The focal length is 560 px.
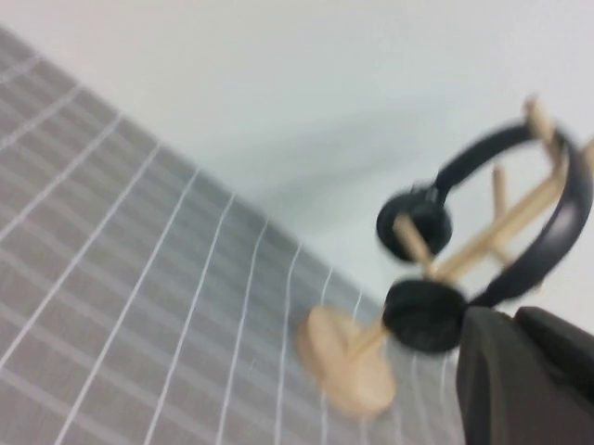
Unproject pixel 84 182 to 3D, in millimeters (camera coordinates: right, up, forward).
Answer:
(-182, 42, 501)

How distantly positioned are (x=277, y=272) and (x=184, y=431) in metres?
0.27

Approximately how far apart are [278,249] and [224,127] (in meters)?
0.16

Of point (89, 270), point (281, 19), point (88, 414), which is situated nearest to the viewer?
point (88, 414)

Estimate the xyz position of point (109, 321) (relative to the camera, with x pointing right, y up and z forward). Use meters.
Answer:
(-0.126, -0.064, 0.395)

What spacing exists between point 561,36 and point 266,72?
28.0 centimetres

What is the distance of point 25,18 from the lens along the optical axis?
0.57m

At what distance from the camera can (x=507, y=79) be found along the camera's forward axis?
1.817ft

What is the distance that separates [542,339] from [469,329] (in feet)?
0.05

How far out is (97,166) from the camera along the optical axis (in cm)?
53.5

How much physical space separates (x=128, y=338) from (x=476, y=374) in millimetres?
331

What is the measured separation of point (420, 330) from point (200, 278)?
200 millimetres

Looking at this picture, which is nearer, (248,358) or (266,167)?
(248,358)

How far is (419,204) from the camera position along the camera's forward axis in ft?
1.65

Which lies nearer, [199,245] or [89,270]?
[89,270]

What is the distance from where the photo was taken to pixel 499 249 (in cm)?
48.6

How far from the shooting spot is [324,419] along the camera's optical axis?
0.48m

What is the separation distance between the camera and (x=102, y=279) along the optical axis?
1.384 ft

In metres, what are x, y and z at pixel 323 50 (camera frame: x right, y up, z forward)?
(0.032, 0.176, 0.553)

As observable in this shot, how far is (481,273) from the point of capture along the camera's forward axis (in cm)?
68.2

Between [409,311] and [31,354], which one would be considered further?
[409,311]

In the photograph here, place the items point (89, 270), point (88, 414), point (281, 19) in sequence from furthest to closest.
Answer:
point (281, 19)
point (89, 270)
point (88, 414)

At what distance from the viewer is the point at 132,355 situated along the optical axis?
38.6cm
